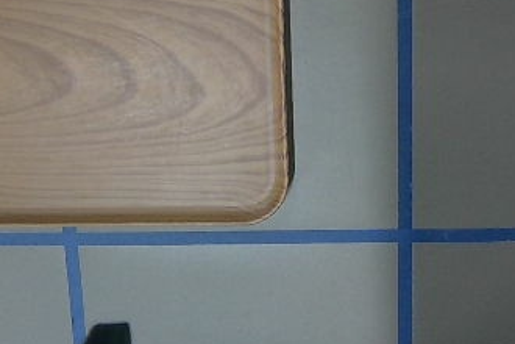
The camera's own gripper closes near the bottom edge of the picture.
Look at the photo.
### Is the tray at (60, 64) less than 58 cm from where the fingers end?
Yes

